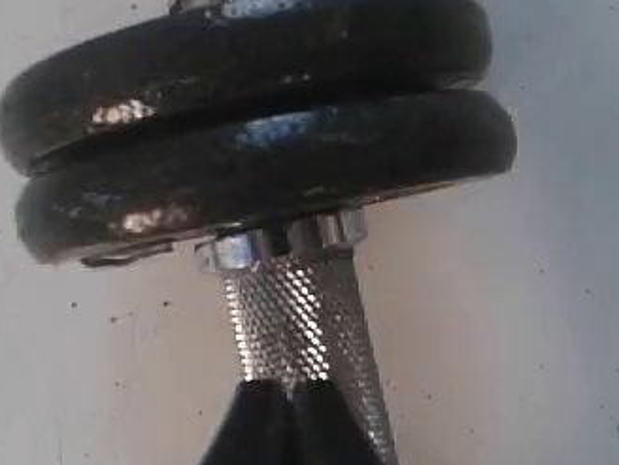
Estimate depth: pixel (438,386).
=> Pixel (438,386) is at a depth of 0.225m.
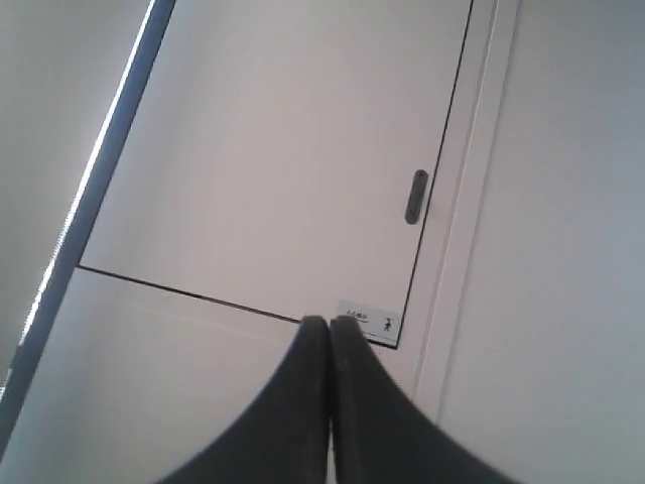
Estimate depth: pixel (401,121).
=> Pixel (401,121) is at a depth of 0.379m.
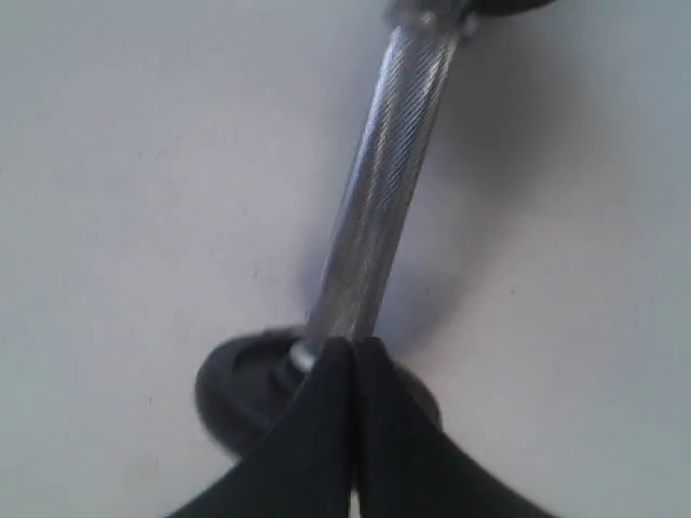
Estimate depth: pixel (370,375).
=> Pixel (370,375) is at a depth of 0.096m.
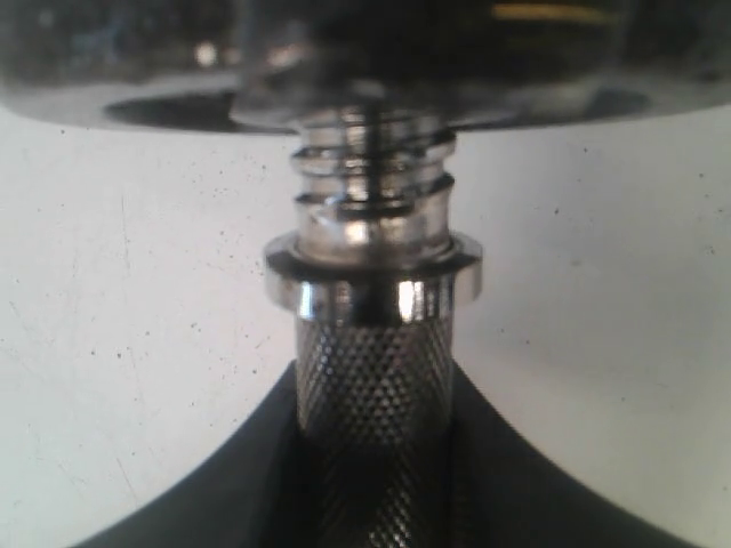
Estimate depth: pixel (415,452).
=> Pixel (415,452) is at a depth of 0.081m.
